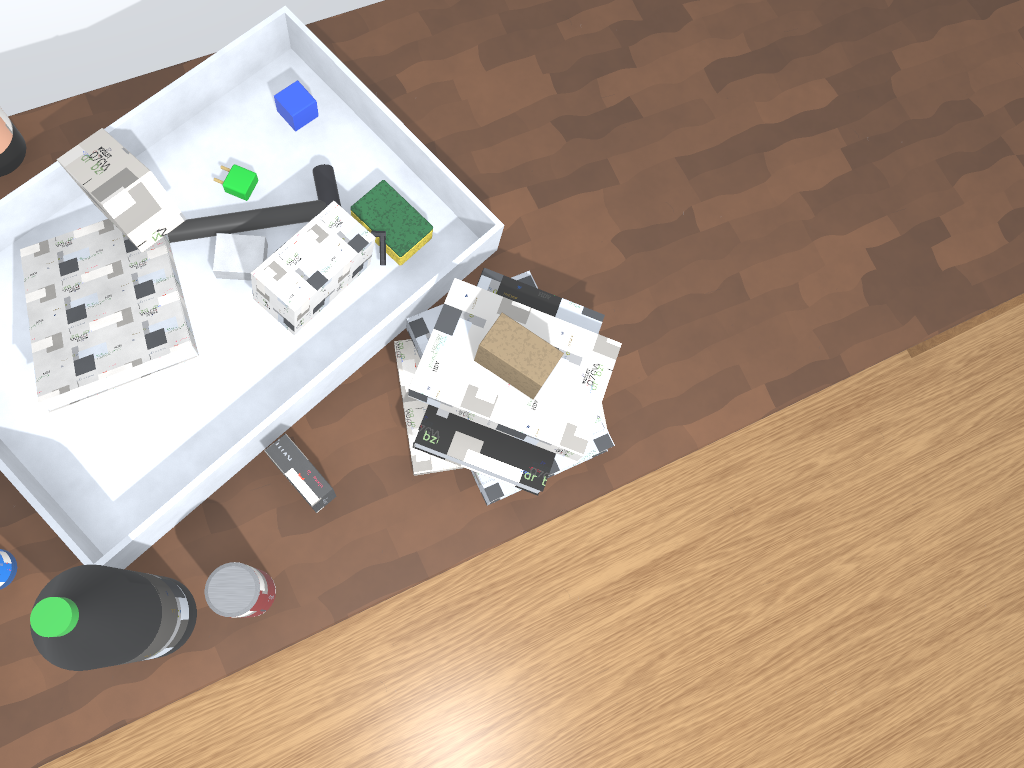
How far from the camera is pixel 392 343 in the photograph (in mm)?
1079

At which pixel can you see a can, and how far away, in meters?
(239, 590), 0.854 meters

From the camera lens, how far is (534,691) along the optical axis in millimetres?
1693

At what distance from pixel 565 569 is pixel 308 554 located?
85.5 cm

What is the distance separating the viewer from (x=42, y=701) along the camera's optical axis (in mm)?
924

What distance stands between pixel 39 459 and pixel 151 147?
0.411m

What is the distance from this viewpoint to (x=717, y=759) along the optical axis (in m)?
1.707

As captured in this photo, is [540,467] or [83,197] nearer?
[540,467]

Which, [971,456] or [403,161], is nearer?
[403,161]

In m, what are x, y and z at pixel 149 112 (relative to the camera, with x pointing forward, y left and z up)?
(1.047, 0.439, 0.328)

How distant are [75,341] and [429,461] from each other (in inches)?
16.02

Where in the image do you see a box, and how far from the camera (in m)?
[122,189], 0.930 m

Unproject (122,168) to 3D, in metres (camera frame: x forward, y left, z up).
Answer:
(0.950, 0.428, 0.237)

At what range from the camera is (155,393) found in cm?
102.1

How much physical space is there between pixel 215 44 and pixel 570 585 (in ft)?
3.968

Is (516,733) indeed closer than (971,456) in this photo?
Yes

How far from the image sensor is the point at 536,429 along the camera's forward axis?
95.4 centimetres

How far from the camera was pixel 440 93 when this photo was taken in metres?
1.180

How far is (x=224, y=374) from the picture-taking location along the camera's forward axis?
1.038 m
